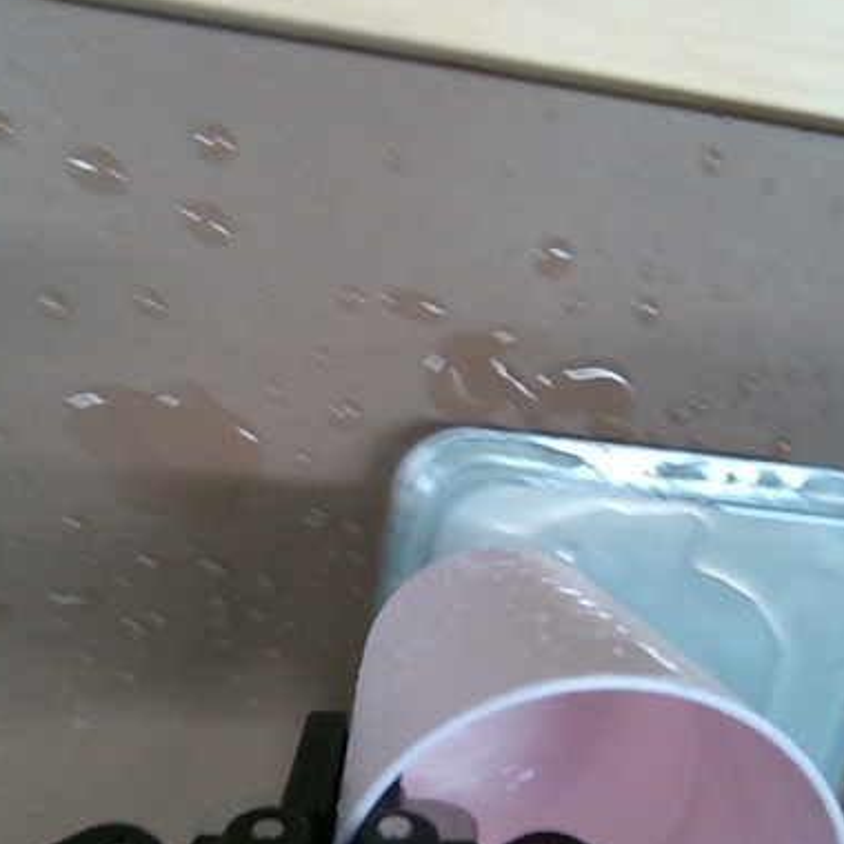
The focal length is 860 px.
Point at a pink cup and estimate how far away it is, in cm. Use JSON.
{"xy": [591, 765], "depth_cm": 19.8}
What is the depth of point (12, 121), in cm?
22.2
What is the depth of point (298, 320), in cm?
24.3
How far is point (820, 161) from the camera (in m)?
0.24
